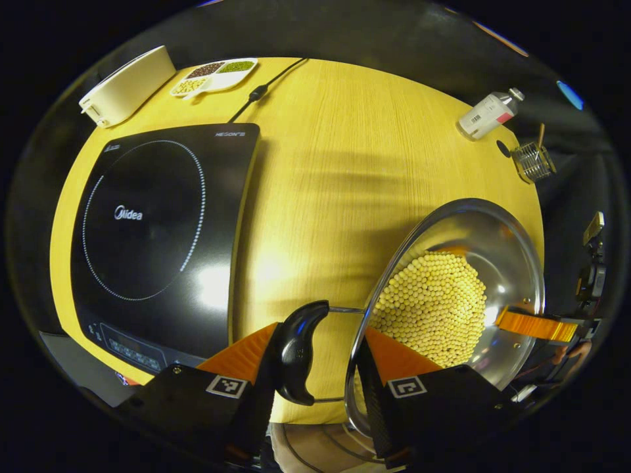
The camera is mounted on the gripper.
How far away from the viewer does point <183, 175> sit? Answer in m. Just the number. 0.151
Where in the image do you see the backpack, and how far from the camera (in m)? No backpack in view
In this image, which is closer: point <210, 123> or point <441, 296>? point <441, 296>
Point to a wooden table. <325, 171>
Depth of the pot at <490, 263> from the viewer? Answer in m. Just the number. 0.174
